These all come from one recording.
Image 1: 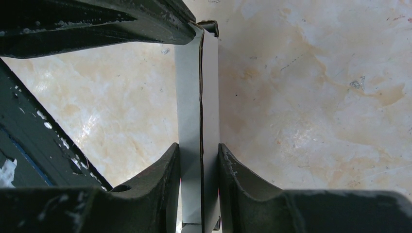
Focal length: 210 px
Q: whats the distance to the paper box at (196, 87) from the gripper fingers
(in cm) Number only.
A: 4.9
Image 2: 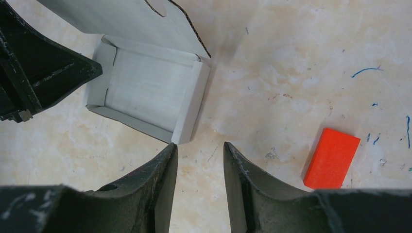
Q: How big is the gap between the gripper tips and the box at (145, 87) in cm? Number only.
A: 12.2
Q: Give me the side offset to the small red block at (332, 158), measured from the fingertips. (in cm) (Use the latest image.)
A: 10.2 to the right
